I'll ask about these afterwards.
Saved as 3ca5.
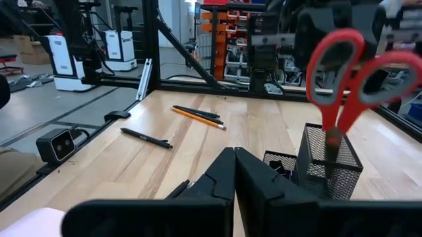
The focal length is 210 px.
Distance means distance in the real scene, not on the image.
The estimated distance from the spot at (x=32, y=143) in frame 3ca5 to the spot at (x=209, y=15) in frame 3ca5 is 2.16 m.
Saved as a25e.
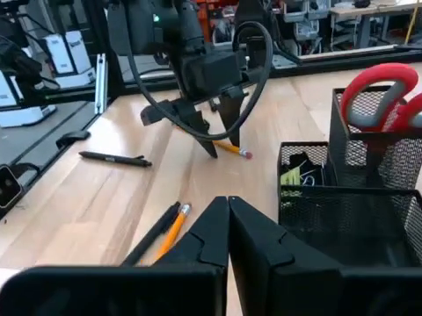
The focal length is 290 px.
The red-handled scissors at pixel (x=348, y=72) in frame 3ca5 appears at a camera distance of 0.17 m.
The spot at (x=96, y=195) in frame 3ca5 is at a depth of 0.30 m.
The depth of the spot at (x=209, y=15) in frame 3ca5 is 2.43 m.
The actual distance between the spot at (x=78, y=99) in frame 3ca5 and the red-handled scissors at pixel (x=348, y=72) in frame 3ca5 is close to 3.21 m.
